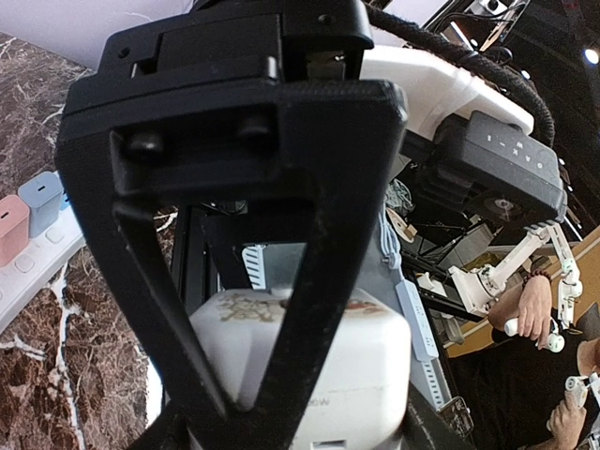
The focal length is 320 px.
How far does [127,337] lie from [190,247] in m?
0.143

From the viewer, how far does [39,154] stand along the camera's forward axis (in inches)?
11.74

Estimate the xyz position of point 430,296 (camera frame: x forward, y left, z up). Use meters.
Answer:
(0.684, -0.319, -0.162)

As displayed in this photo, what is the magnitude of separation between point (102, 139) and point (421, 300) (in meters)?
0.721

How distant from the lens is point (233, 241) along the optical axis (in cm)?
14.5

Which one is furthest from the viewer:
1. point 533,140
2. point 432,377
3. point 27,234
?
point 432,377

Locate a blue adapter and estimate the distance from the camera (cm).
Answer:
(42, 202), 20.3 cm

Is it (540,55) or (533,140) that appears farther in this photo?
(540,55)

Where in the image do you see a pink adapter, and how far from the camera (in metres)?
(11,230), 0.174 metres

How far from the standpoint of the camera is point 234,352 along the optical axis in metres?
0.064

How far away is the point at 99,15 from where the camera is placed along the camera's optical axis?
0.445 metres

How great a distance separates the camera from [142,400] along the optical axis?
8.99 inches

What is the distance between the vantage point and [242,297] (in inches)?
3.50

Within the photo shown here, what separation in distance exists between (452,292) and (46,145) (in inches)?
36.81

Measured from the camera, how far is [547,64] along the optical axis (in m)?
2.880

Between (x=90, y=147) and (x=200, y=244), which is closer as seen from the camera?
(x=90, y=147)

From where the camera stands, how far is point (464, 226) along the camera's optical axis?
124.14 inches

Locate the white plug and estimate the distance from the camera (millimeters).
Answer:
(362, 375), 65 millimeters

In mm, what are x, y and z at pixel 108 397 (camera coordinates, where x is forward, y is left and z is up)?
(210, 152, -142)

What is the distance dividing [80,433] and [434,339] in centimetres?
64.5
